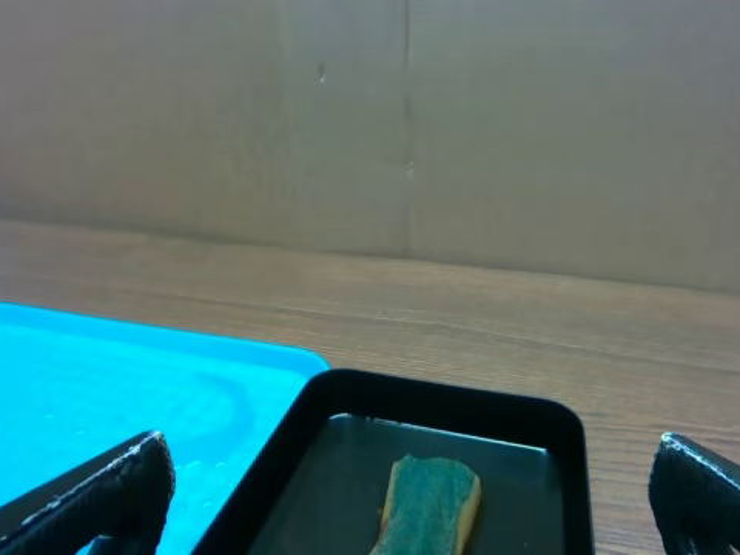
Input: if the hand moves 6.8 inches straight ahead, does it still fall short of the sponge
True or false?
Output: false
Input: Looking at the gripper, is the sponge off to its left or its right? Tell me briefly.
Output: Easy: right.
